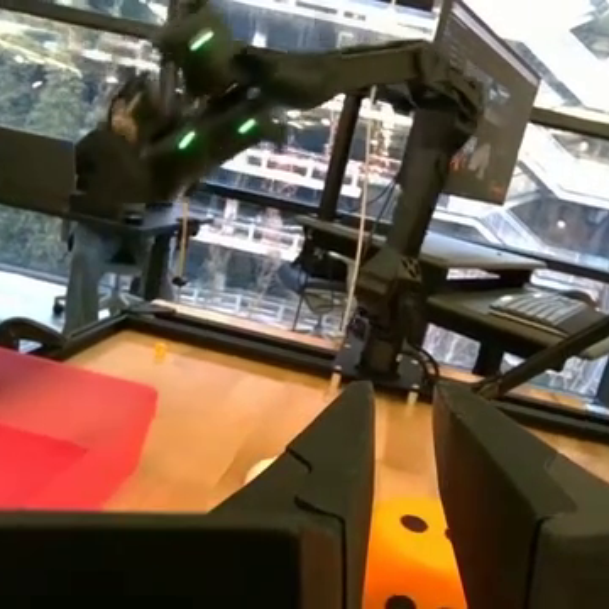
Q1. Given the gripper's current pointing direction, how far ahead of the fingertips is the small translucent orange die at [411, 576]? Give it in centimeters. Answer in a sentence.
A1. Moving straight along its axis, the tool tip reaches the level of the small translucent orange die at [411, 576] after 14.4 cm.

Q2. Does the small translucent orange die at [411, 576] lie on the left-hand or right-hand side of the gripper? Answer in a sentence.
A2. In the photo, the small translucent orange die at [411, 576] is found to the right of the gripper.

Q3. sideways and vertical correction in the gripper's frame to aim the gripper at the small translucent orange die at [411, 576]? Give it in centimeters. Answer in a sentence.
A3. The in-plane displacement from the gripper axis to the small translucent orange die at [411, 576] amounts to 2.6 cm to the right and 19.3 cm down.

